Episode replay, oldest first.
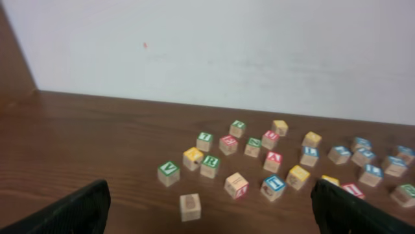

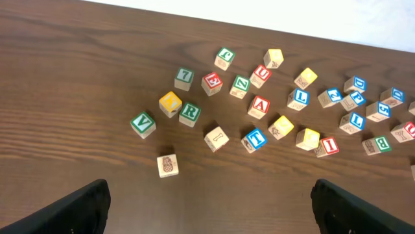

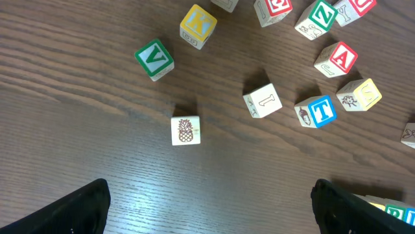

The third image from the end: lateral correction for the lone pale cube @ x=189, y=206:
Left.
